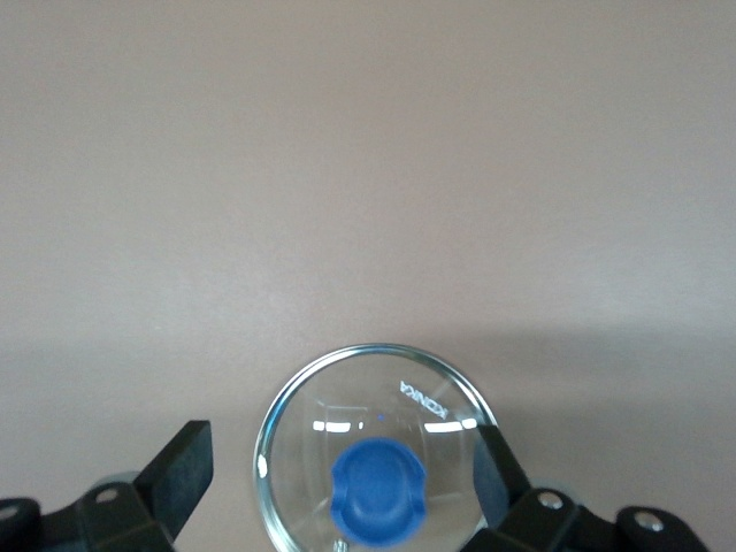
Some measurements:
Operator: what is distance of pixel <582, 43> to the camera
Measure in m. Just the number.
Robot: 0.340
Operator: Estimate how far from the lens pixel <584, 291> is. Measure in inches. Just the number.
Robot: 12.6
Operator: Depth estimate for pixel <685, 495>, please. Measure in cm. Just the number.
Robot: 30.2
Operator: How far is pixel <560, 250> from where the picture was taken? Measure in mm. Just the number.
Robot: 324
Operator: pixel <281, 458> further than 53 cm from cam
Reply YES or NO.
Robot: NO
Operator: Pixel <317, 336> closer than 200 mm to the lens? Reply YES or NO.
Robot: NO
